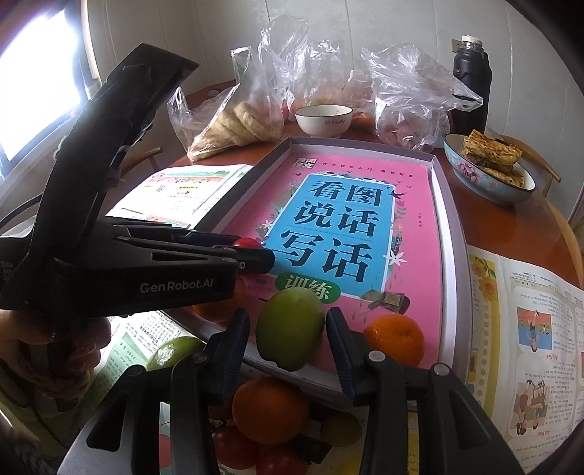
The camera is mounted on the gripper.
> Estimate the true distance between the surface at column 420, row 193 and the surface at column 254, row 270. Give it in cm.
21.7 centimeters
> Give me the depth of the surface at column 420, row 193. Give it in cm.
23.2 centimeters
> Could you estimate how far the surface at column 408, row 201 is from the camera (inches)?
8.9 inches
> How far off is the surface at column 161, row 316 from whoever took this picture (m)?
0.180 meters
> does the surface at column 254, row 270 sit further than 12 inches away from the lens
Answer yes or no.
no
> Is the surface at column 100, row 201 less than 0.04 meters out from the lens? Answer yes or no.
no
